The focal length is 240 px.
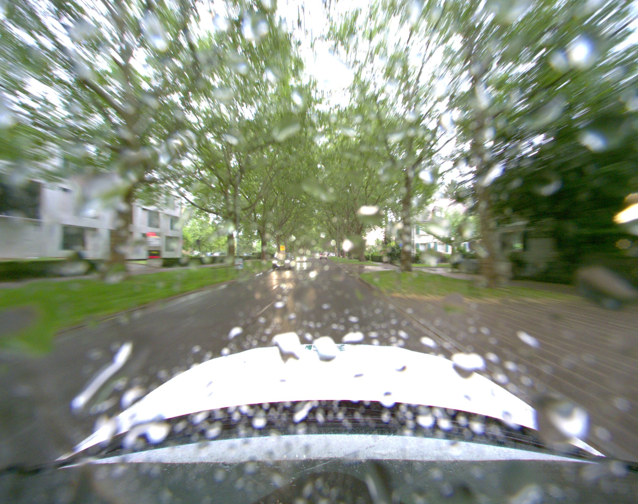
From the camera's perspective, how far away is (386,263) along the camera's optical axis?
1416 inches

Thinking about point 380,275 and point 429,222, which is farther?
point 429,222

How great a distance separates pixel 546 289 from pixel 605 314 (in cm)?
453

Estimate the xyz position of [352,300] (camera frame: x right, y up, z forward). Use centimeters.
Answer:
(109, -154, 781)

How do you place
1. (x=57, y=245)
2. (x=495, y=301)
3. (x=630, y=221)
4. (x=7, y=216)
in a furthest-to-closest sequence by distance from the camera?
(x=57, y=245)
(x=7, y=216)
(x=630, y=221)
(x=495, y=301)

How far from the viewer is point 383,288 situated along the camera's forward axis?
30.5ft

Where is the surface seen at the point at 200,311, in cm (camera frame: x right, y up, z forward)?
(-303, -152, 631)

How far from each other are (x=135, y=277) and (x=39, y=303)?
568cm

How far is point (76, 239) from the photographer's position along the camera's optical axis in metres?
26.4

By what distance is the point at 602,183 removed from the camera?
32.0 ft

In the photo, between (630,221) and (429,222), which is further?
(429,222)

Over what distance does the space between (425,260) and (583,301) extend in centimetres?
3206

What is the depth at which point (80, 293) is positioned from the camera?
7864mm

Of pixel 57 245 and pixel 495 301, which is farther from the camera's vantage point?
pixel 57 245

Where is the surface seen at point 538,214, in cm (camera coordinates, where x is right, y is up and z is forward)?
(1113, 186, 1220)

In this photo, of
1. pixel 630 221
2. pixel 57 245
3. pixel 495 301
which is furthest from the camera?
pixel 57 245

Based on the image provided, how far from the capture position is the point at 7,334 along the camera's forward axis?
4544mm

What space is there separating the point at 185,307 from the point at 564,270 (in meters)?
15.8

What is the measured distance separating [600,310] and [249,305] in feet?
29.5

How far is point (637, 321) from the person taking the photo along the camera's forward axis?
195 inches

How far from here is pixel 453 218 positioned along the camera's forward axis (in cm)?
3333

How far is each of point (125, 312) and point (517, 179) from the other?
52.4 ft

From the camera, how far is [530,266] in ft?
46.2
